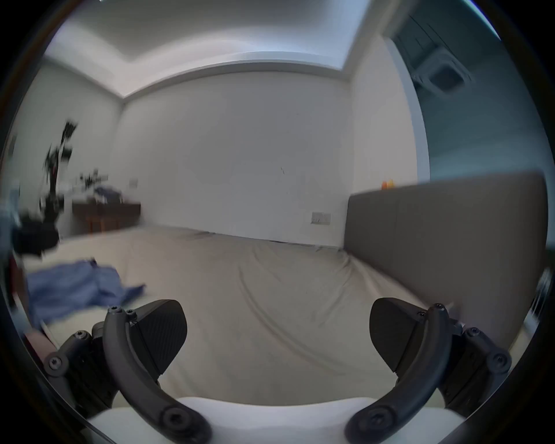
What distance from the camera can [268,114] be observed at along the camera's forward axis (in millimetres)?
1361

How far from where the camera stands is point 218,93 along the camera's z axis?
1330 millimetres

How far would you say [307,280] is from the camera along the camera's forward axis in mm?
675

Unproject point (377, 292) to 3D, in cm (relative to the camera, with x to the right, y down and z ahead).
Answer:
(41.7, 29.5, 56.4)

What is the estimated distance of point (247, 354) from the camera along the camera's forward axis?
26.4 cm

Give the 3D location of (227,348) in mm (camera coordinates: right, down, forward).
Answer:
(-105, 267, 269)

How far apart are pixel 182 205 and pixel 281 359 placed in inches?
63.44

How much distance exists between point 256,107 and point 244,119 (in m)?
0.174

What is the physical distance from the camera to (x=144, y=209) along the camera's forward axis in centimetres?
148.0

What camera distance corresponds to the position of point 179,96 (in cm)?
132.3

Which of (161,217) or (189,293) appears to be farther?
(161,217)

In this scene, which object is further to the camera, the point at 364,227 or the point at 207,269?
the point at 364,227

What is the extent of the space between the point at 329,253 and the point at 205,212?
3.809ft

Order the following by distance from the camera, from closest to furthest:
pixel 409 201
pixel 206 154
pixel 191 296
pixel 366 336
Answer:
pixel 366 336, pixel 191 296, pixel 409 201, pixel 206 154

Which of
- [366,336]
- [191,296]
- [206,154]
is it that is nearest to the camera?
[366,336]

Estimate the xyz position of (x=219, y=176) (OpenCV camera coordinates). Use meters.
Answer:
(-0.539, -0.428, 1.436)

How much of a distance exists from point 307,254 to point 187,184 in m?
1.296

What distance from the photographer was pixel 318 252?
1130mm

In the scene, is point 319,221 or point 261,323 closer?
point 261,323

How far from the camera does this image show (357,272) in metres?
0.808

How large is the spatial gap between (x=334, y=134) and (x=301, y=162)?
449 millimetres

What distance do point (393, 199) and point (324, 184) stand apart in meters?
0.755

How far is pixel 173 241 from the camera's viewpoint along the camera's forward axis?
939 millimetres
